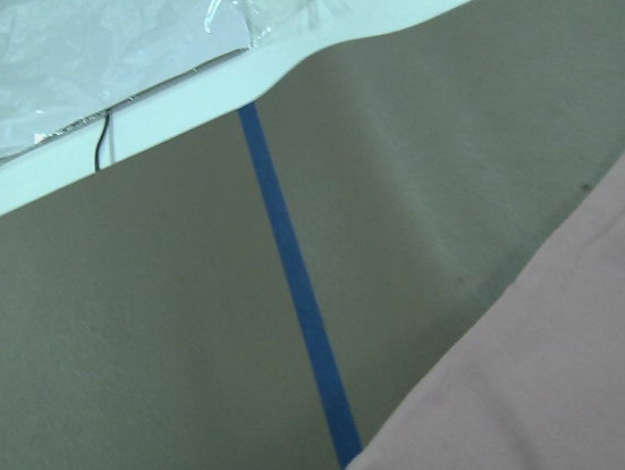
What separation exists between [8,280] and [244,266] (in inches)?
5.51

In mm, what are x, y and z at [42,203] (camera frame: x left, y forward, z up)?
(155, 299, 18)

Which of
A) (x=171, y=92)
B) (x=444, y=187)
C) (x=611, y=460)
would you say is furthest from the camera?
(x=171, y=92)

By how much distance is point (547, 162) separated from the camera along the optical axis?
0.718 ft

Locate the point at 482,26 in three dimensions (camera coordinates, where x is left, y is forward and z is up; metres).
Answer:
(-0.083, 0.260, 0.102)

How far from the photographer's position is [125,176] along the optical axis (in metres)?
0.288

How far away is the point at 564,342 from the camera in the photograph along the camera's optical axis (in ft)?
0.610

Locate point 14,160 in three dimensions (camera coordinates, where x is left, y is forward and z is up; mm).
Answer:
(280, 488, 70)

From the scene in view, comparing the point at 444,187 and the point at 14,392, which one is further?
the point at 14,392

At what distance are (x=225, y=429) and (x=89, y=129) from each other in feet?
1.182

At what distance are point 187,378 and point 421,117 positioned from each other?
0.516 ft

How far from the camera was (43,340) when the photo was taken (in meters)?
0.256

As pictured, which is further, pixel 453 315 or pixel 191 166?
pixel 191 166

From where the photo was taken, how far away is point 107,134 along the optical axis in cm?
46.7

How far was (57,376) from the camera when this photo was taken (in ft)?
0.802

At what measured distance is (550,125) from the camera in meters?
0.226

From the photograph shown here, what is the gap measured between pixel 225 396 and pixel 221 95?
298mm

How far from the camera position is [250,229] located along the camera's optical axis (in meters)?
0.248

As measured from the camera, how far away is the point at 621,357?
0.179m

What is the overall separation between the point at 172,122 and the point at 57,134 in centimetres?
12.3

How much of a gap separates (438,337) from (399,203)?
2.40 inches

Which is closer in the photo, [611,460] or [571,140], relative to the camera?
[611,460]

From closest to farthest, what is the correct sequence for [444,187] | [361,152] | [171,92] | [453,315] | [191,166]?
[453,315]
[444,187]
[361,152]
[191,166]
[171,92]
